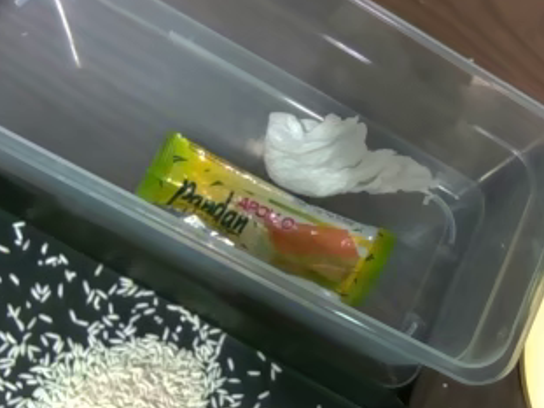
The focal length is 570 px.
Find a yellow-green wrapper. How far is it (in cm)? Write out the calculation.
Location: (312, 242)
Edges: (156, 159), (379, 273)
Size in the image = √((379 - 156)² + (273 - 159)²) = 250 px
Real size ≈ 13.3 cm
Depth = focal length · real size / size in the image = 570 · 13.3 / 250 = 30.3 cm
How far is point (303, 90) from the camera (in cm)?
33.6
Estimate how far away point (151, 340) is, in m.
0.296
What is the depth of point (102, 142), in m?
0.311
